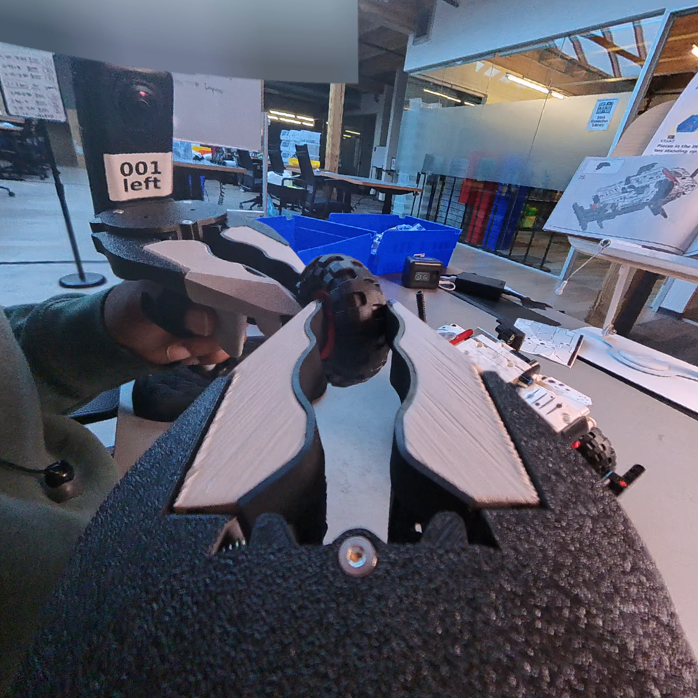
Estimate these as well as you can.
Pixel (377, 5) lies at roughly 4.823 m from the camera.
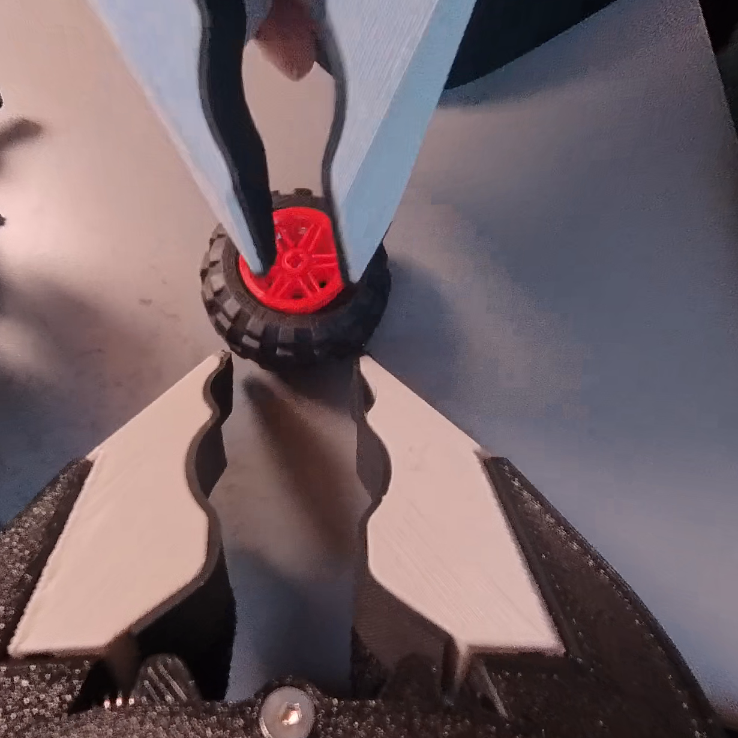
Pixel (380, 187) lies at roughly 0.096 m from the camera.
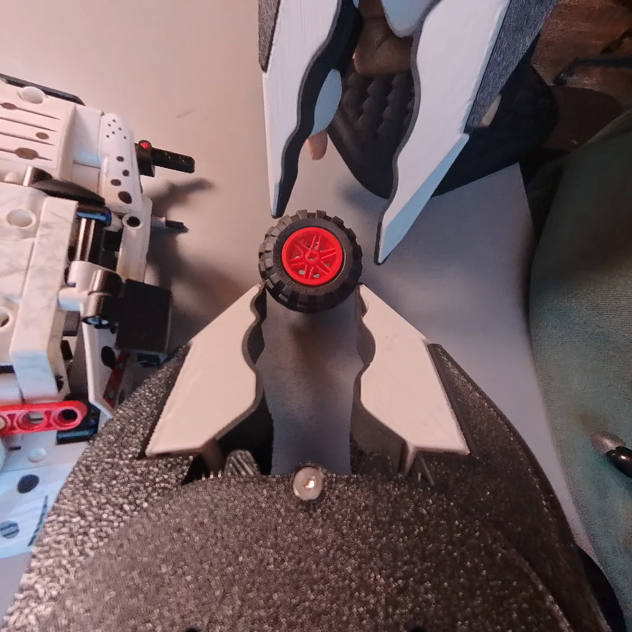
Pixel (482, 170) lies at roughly 0.201 m from the camera.
